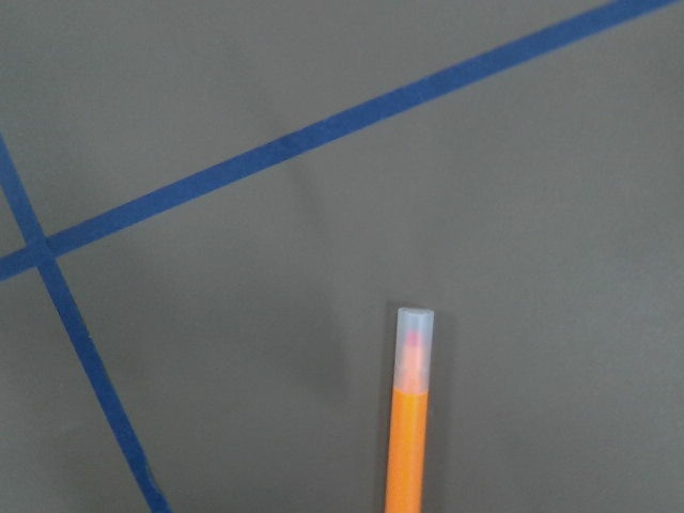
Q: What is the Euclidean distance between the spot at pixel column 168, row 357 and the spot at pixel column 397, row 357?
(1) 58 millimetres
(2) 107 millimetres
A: 2
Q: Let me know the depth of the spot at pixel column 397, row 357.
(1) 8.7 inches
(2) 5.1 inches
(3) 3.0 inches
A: 1
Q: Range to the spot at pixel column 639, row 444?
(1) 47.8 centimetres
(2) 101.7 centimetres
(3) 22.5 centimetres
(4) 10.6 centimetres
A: 3
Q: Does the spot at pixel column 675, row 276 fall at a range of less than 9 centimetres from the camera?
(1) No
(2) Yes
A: 1
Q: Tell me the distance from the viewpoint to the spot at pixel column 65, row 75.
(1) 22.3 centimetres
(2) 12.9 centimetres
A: 1
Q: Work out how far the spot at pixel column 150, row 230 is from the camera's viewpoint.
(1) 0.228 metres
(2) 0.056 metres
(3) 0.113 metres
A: 1
